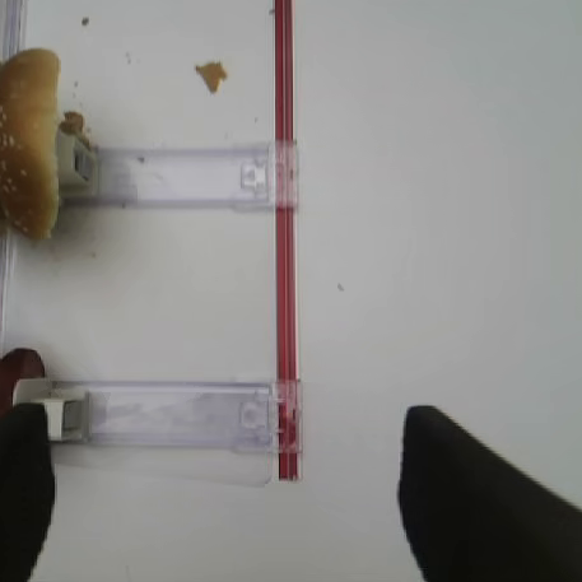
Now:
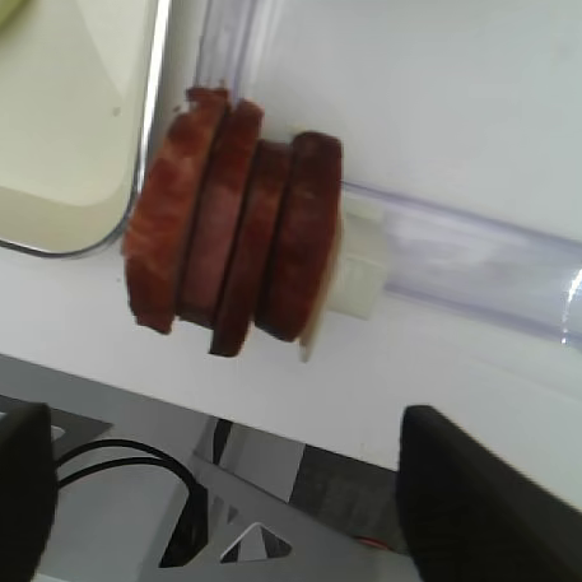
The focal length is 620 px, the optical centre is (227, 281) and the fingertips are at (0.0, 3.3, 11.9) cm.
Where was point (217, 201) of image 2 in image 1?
out of view
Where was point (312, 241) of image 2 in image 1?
[5, 393]
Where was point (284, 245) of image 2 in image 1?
out of view
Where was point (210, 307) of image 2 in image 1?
out of view
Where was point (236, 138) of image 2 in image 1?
out of view
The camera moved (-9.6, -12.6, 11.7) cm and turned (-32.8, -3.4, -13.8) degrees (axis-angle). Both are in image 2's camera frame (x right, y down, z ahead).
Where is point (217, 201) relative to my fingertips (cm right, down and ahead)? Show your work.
In image 1: out of view, so can't triangulate
Depth by eye: about 15.1 cm
Right of the camera = (x - centre x) * depth / focal length = (217 - 227) * 15.1 / 620 = -0.2 cm
Down from the camera = (y - centre y) * depth / focal length = (201 - 281) * 15.1 / 620 = -1.9 cm
From the fingertips = (right, down, depth) - fingertips = (-0.2, -1.9, 15.1) - (0.0, 3.3, 11.9) = (-0.2, -5.2, 3.2) cm
Would the fingertips close on that exact spot? no
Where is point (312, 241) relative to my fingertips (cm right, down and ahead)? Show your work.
In image 1: (5, 393)
Lens distortion: small
With the camera's turn undone = (5, 393) rotated by (32.8, 3.4, 13.8) degrees = (52, -30)
Shift in y = -30 - 241 = -271 px
Pixels from centre = -30 - 281 = -311 px
Depth = (focal length * move down - pixels from centre * move ahead) / shift = (620 * (-12.6) - (-311) * 11.7) / (-271) = (-7812 - (-3638.7)) / (-271) = -4173.3 / (-271) = 15.4 cm
Right of the camera = (x - centre x) * depth / focal length = (312 - 227) * 15.4 / 620 = 2.1 cm
Down from the camera = (y - centre y) * depth / focal length = (241 - 281) * 15.4 / 620 = -1.0 cm
From the fingertips = (right, down, depth) - fingertips = (2.1, -1.0, 15.4) - (0.0, 3.3, 11.9) = (2.1, -4.3, 3.5) cm
Would the fingertips close on that exact spot? no
